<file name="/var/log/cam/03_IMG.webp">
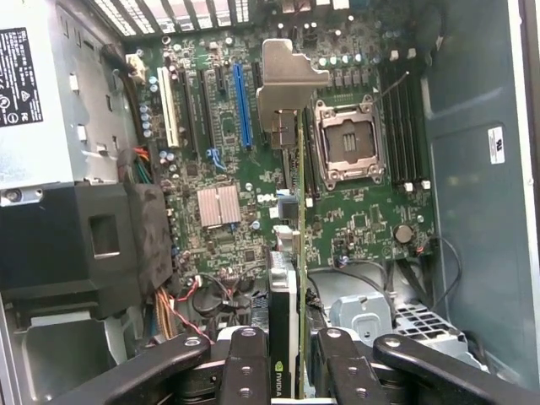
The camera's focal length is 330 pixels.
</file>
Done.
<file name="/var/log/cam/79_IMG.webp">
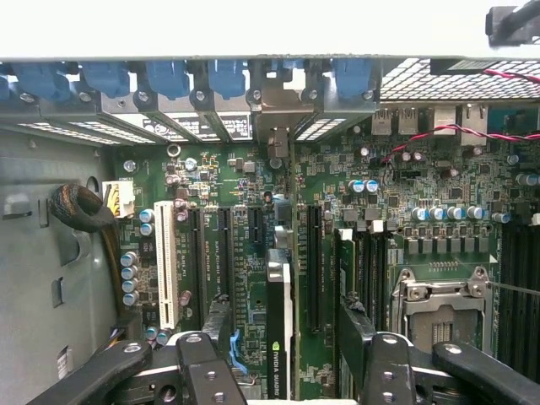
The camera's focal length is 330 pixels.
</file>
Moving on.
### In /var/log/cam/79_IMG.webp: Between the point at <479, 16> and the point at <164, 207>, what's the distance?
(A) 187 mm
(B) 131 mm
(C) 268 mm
(A)

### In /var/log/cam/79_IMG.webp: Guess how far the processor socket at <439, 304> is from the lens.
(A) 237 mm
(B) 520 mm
(A)

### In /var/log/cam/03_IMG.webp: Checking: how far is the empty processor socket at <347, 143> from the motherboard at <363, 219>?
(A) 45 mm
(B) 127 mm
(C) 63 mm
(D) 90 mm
(D)

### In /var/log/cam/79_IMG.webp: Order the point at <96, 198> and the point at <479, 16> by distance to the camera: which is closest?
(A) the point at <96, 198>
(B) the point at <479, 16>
(B)

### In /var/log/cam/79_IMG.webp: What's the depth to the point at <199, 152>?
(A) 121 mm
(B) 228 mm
(B)

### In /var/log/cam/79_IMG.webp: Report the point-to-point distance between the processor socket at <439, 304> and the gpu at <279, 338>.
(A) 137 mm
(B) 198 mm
(A)

